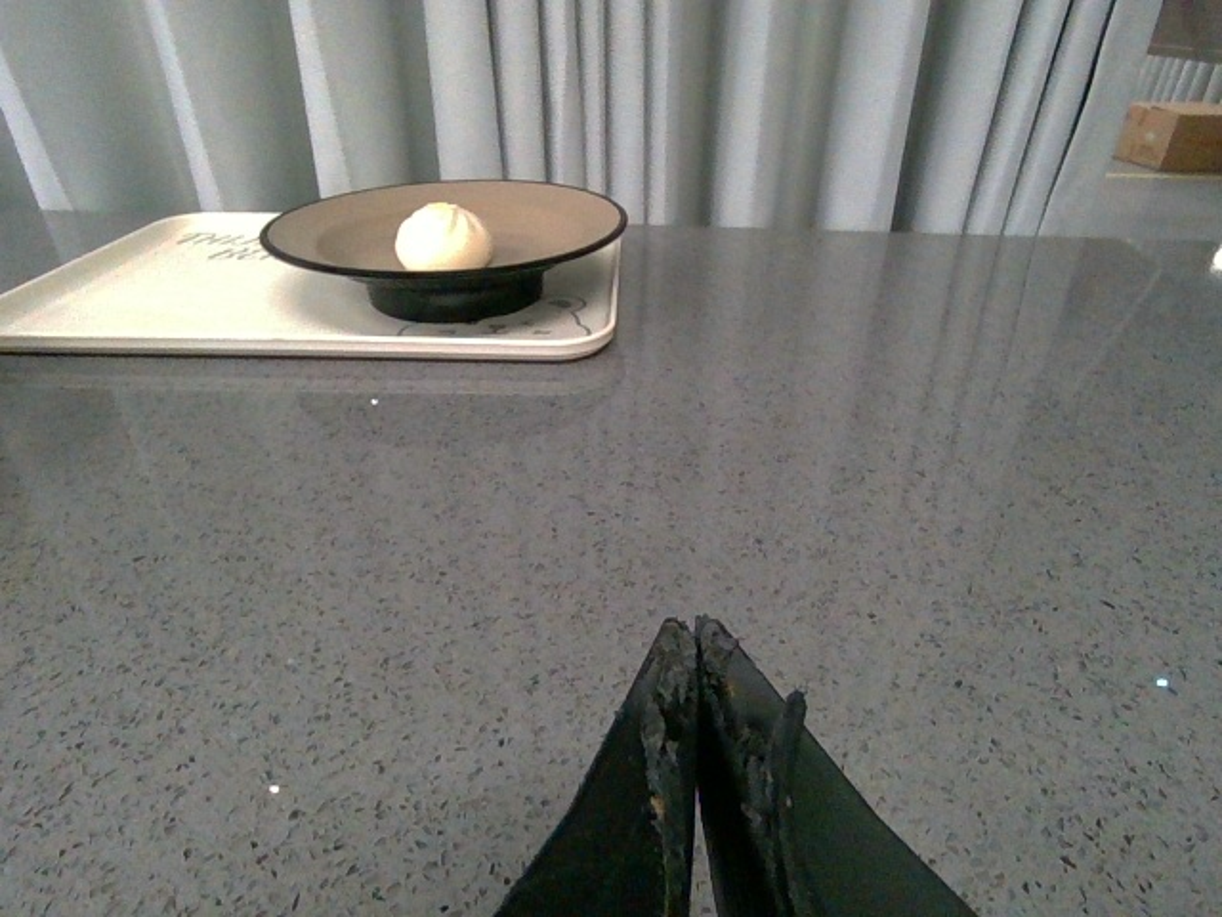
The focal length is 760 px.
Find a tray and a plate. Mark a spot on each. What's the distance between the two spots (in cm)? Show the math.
Tray: at (188, 285), depth ≈ 51.8 cm
Plate: at (545, 224), depth ≈ 52.7 cm
Difference across the image ≈ 24.9 cm
Depth difference = 52.7 − 51.8 = 0.9 cm
Distance = √(difference across the image² + depth difference²) = √(24.9² + 0.9²) = 24.9 cm
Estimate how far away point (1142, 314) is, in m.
0.49
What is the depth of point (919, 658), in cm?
23.4
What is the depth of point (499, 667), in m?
0.23
